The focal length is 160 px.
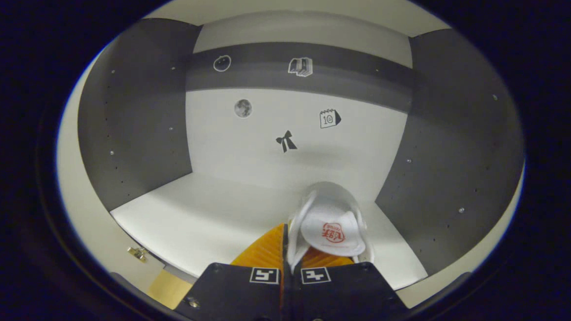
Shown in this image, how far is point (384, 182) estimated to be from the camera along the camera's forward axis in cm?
30.8

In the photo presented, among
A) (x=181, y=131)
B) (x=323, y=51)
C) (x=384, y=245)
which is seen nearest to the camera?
(x=384, y=245)

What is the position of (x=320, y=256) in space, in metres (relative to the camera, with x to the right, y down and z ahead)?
(0.024, 0.075, 0.088)

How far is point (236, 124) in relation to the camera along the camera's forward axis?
1.038 feet

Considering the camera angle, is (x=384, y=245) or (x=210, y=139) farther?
(x=210, y=139)

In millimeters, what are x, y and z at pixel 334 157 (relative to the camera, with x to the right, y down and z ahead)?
(100, -7, 310)

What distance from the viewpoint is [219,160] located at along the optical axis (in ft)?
1.193

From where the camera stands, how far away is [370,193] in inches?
12.92

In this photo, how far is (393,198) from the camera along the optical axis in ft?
0.847

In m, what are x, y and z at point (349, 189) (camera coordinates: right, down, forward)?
(0.146, 0.075, 0.334)

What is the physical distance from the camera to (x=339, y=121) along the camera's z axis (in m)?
0.277

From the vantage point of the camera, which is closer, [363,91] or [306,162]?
[363,91]

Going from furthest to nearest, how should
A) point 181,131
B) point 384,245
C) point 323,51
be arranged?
point 181,131
point 323,51
point 384,245

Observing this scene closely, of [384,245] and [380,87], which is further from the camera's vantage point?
[380,87]

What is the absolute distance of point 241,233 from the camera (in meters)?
0.202

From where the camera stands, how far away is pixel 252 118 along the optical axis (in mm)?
305

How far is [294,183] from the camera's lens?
352 millimetres

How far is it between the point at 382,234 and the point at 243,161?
33.7 centimetres

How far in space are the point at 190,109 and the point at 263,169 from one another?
0.814 feet

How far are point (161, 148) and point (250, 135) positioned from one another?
204 mm

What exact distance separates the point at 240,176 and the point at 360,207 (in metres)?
0.295

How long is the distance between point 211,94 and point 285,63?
174 millimetres

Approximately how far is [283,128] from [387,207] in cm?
29.2
